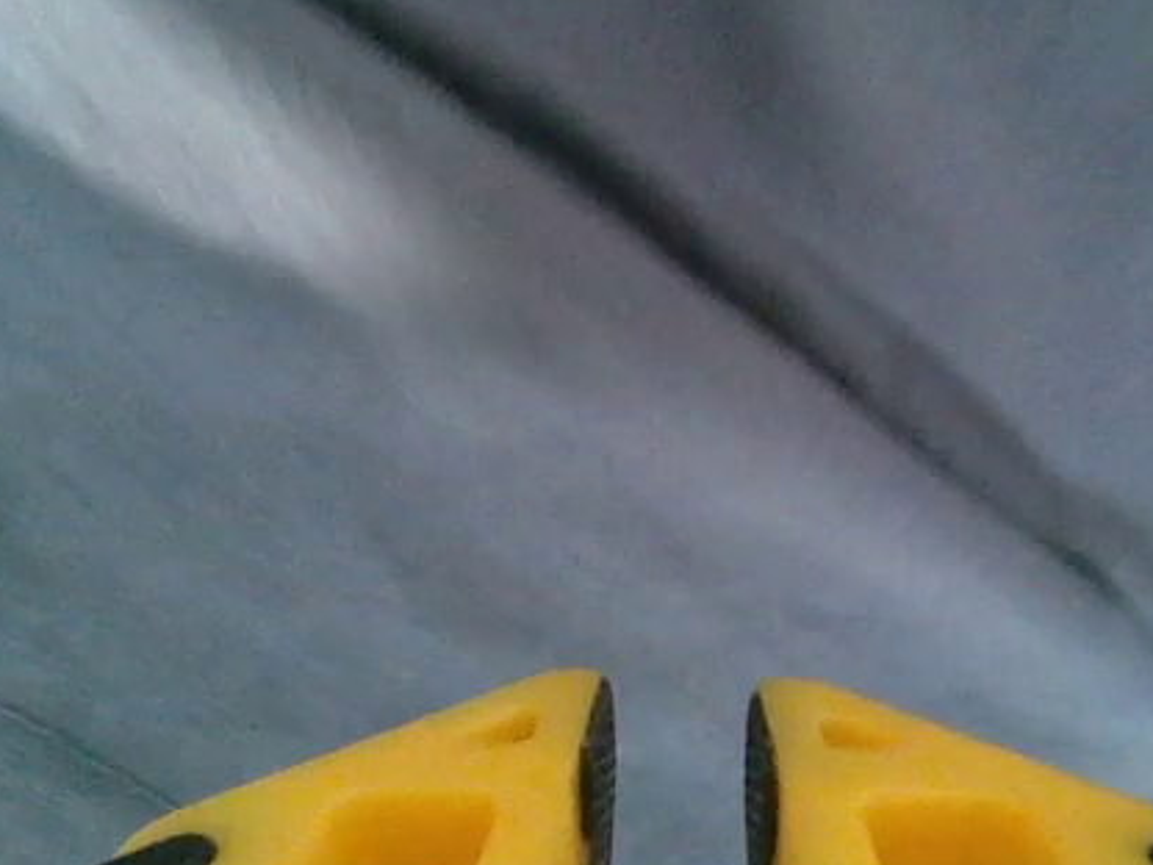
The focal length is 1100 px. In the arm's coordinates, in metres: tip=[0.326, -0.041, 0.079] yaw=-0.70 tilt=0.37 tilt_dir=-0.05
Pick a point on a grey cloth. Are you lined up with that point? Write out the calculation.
Grey cloth: at (1037, 334)
Going straight down, the gripper lands at: (543, 469)
Error right in the picture ~ 0.078 m
Error up in the picture ~ 0.016 m
Picture right, in the arm's axes = (cos(yaw), sin(yaw)) = (cos(-0.70), sin(-0.70)) = (0.765, -0.644)
Picture up, in the arm's axes = (-sin(yaw), cos(yaw)) = (0.644, 0.765)
Move = error right * picture right + error up * picture up = 0.078 * (0.765, -0.644) + 0.016 * (0.644, 0.765) = (0.070, -0.038) m
Target = tip + move = (0.326, -0.041) + (0.070, -0.038) = (0.396, -0.079) m
Length of the move = sqrt(0.070**2 + (-0.038)**2) = 0.080 m
Lined up (within 0.02 m)? 0.080 >= 0.02, so no
